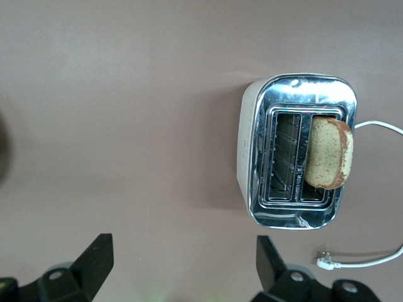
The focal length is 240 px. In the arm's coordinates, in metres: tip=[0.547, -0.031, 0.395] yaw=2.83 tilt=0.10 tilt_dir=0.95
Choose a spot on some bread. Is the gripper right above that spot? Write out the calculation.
Bread: at (328, 154)
Going straight down, the gripper lands at: (201, 141)
Offset right in the image ≈ 0.186 m
Offset up in the image ≈ 0.015 m, ignoring height (the point only appears below the landing spot because of the viewpoint)
Image right, in the arm's axes = (cos(yaw), sin(yaw)) = (cos(2.83), sin(2.83)) = (-0.952, 0.307)
Image up, in the arm's axes = (-sin(yaw), cos(yaw)) = (-0.307, -0.952)
Move = offset right * image right + offset up * image up = 0.186 * (-0.952, 0.307) + 0.015 * (-0.307, -0.952) = (-0.182, 0.043) m
Target = tip + move = (0.547, -0.031) + (-0.182, 0.043) = (0.365, 0.012) m
Distance to move = sqrt((-0.182)^2 + 0.043^2) = 0.187 m
Lined up (within 0.02 m)? 0.187 >= 0.02, so no
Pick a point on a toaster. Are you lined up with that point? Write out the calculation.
Toaster: at (302, 94)
Going straight down, the gripper lands at: (201, 141)
Offset right in the image ≈ 0.151 m
Offset up in the image ≈ 0.099 m
Image right, in the arm's axes = (cos(yaw), sin(yaw)) = (cos(2.83), sin(2.83)) = (-0.952, 0.307)
Image up, in the arm's axes = (-sin(yaw), cos(yaw)) = (-0.307, -0.952)
Move = offset right * image right + offset up * image up = 0.151 * (-0.952, 0.307) + 0.099 * (-0.307, -0.952) = (-0.174, -0.048) m
Target = tip + move = (0.547, -0.031) + (-0.174, -0.048) = (0.373, -0.079) m
Distance to move = sqrt((-0.174)^2 + (-0.048)^2) = 0.180 m
Lined up (within 0.02 m)? 0.180 >= 0.02, so no
